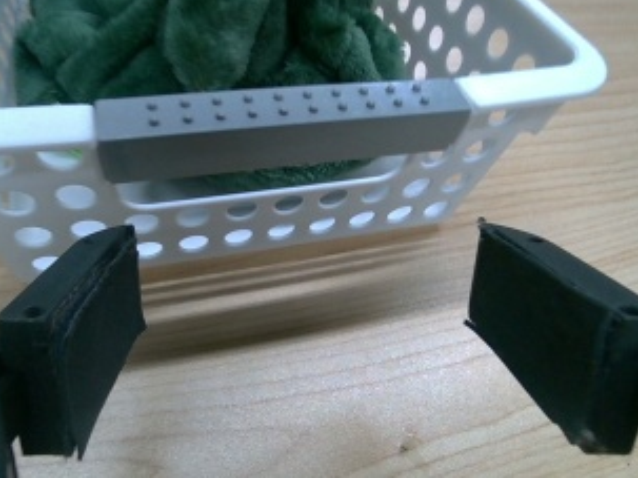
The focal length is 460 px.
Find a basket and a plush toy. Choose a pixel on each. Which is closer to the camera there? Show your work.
Basket: pixel (49, 173), depth ≈ 10.1 cm
Plush toy: pixel (129, 34), depth ≈ 14.8 cm
Compare the depths: 10.1 < 14.8
Closer: basket
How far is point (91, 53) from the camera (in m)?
0.150
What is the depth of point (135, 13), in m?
0.148
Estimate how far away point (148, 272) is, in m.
0.154
